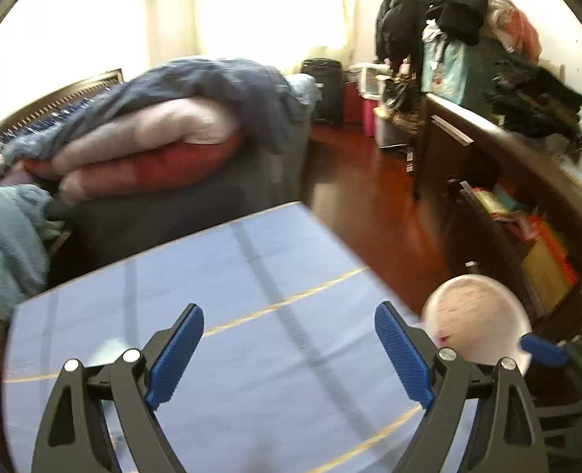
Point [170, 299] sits 9.6 inches from the camera.
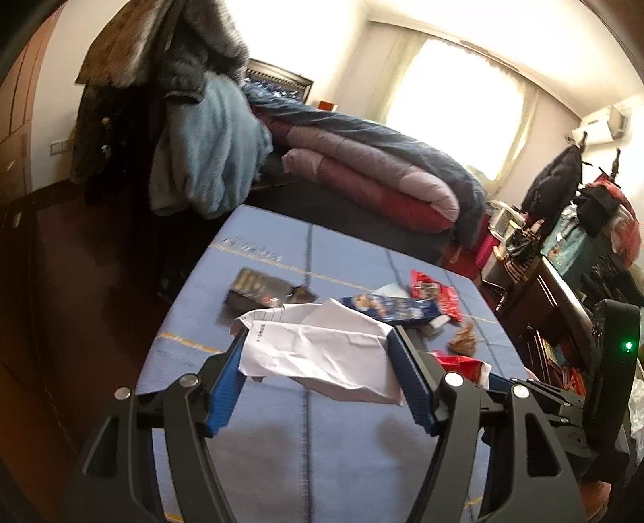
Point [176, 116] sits 14.2 inches from the camera.
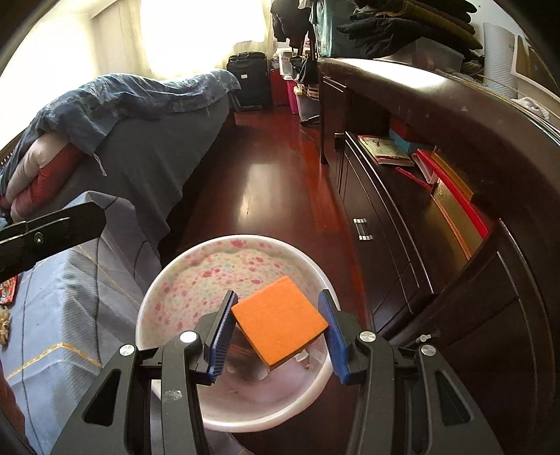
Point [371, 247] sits 20.5 inches from the camera.
